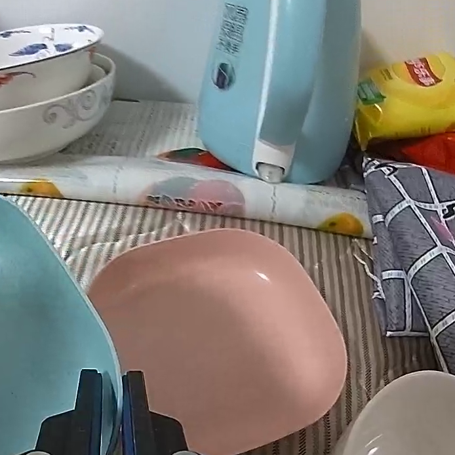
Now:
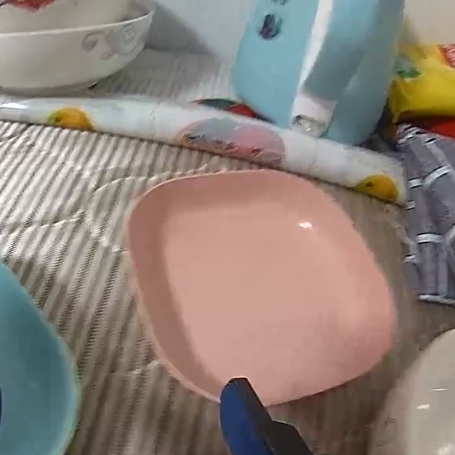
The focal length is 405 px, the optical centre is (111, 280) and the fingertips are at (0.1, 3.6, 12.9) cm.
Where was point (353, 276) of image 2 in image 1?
[308, 325]
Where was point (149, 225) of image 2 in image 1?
[115, 291]
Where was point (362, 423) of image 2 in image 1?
out of view
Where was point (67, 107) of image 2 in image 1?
[36, 177]
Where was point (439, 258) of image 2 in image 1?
[405, 293]
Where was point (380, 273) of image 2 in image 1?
[333, 321]
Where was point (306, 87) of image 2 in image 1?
[262, 133]
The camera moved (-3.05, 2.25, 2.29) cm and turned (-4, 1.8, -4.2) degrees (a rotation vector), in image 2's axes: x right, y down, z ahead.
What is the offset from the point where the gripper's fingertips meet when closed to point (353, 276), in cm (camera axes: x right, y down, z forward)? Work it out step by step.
Match in image 1: (308, 325)
Lens distortion: too large to triangulate
Depth: about 21.0 cm
Right of the camera: about 14.4 cm
Down from the camera: about -0.2 cm
Offset = (right, down, depth) - fingertips = (14.4, -0.2, 21.0) - (0.1, 3.6, 12.9) = (14.3, -3.8, 8.1) cm
Would the fingertips close on that exact spot? no
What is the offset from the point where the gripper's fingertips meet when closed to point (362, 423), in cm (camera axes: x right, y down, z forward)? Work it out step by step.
Match in image 1: out of view, so can't triangulate
Depth: about 17.7 cm
Right of the camera: about 13.5 cm
Down from the camera: about 7.7 cm
Offset = (right, down, depth) - fingertips = (13.5, 7.7, 17.7) - (0.1, 3.6, 12.9) = (13.4, 4.1, 4.8) cm
Would the fingertips close on that exact spot? no
